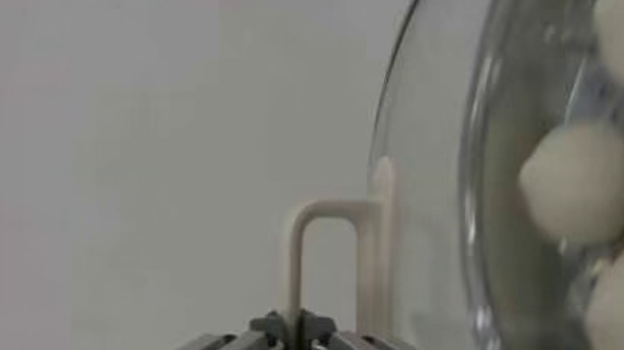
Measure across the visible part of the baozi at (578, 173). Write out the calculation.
True size ≈ 7.5 cm
Endpoints: (563, 126), (602, 243)
Size in the image = √((602 − 563)² + (243 − 126)²) = 123 px
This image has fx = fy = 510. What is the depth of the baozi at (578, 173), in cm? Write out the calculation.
Depth = focal length × true size / size in the image = 510 × 7.5 / 123 = 31.1 cm
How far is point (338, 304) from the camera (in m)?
0.50
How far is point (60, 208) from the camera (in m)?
0.51
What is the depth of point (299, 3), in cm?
53.4
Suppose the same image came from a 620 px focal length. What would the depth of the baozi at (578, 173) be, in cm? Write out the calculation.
Depth = focal length × true size / size in the image = 620 × 7.5 / 123 = 37.8 cm
